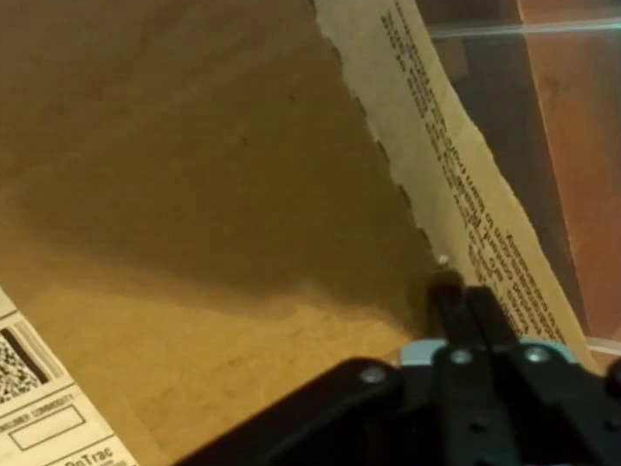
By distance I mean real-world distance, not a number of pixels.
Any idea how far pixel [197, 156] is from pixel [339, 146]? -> 32 millimeters
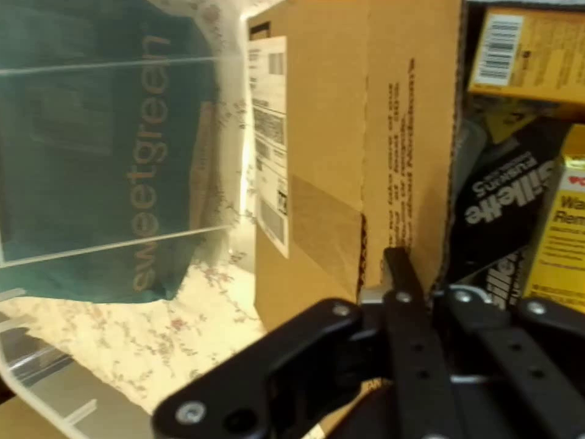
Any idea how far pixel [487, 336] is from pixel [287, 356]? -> 45 millimeters
